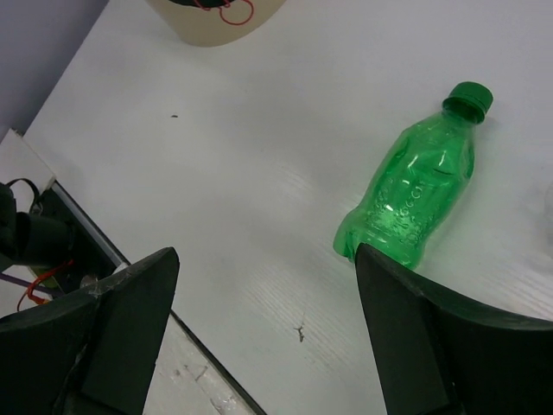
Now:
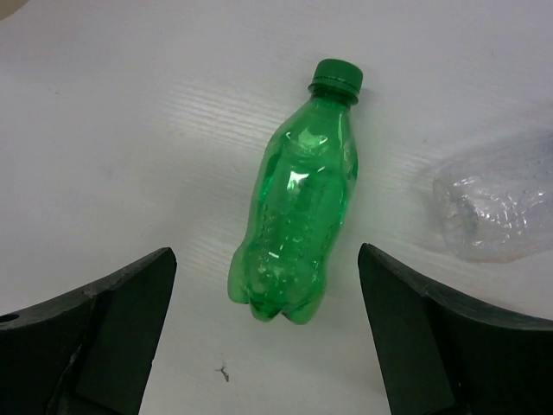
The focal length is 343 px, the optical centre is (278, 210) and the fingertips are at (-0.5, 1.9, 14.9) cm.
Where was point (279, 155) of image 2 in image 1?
[404, 149]
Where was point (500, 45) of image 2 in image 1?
out of view
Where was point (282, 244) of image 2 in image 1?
[387, 219]
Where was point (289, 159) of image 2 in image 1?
[412, 151]
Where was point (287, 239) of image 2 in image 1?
[392, 216]
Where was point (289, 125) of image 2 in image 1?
[419, 126]
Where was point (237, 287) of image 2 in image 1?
[341, 242]
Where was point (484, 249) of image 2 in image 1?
out of view
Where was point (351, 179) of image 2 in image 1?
[464, 179]
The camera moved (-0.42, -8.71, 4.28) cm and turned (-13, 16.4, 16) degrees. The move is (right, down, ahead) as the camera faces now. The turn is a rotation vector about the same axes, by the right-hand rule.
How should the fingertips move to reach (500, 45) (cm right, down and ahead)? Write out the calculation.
Match in image 1: out of view, so can't triangulate
Depth by eye: about 21.8 cm
Right of the camera: about 14.4 cm
Down from the camera: about -10.6 cm
Offset = (right, down, depth) - fingertips = (14.4, -10.6, 21.8) - (-0.5, 1.9, 14.9) = (14.9, -12.5, 6.9) cm
Would the fingertips close on that exact spot? no
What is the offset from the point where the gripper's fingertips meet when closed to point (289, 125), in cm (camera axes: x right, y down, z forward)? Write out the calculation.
Match in image 1: (419, 126)
Lens distortion: small
Without the rotation = (419, 126) rotated by (13, -16.4, -16) degrees = (283, 22)
Disparity in y = 22 - 125 = -103 px
Pixels from centre = 22 - 210 = -188 px
Depth = (focal length * move down - pixels from centre * move ahead) / disparity = (343 * (-8.71) - (-188) * 4.28) / (-103) = (-2987.53 - (-804.64)) / (-103) = -2182.89 / (-103) = 21.2 cm
Right of the camera = (x - centre x) * depth / focal length = (289 - 278) * 21.2 / 343 = 0.7 cm
Down from the camera = (y - centre y) * depth / focal length = (125 - 210) * 21.2 / 343 = -5.3 cm
Offset = (right, down, depth) - fingertips = (0.7, -5.3, 21.2) - (-0.5, 1.9, 14.9) = (1.2, -7.2, 6.3) cm
Would the fingertips close on that exact spot? no
